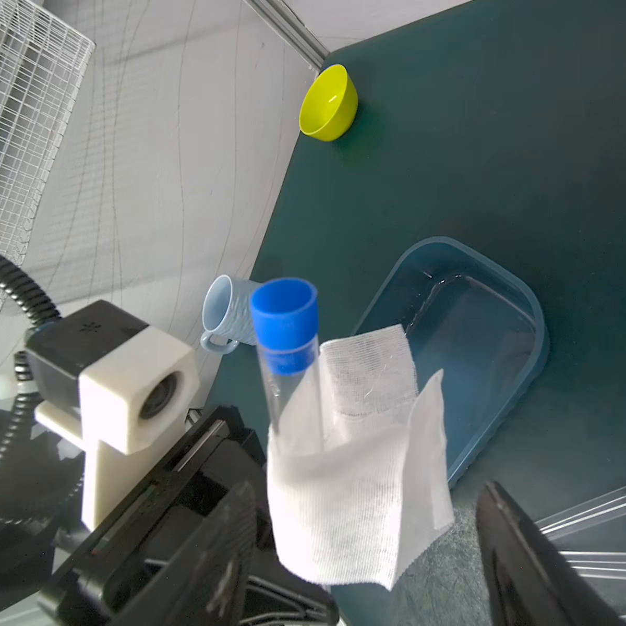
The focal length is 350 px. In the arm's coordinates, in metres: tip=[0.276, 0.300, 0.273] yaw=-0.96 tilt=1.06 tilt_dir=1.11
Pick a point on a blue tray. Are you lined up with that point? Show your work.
Blue tray: pixel (468, 311)
Going straight down, the gripper lands at: (573, 483)
Gap right in the picture ≈ -0.065 m
Gap up in the picture ≈ 0.151 m
Picture right, in the arm's axes = (cos(yaw), sin(yaw)) = (cos(-0.96), sin(-0.96)) = (0.574, -0.819)
Picture up, in the arm's axes = (-sin(yaw), cos(yaw)) = (0.819, 0.574)
Move = gap right × picture right + gap up × picture up = -0.065 × (0.574, -0.819) + 0.151 × (0.819, 0.574) = (0.086, 0.140) m
Goal = tip + move = (0.276, 0.300) + (0.086, 0.140) = (0.362, 0.440) m
Length of the move = √(0.086² + 0.140²) = 0.164 m
Lined up (within 0.02 m)? 0.164 ≥ 0.02, so no
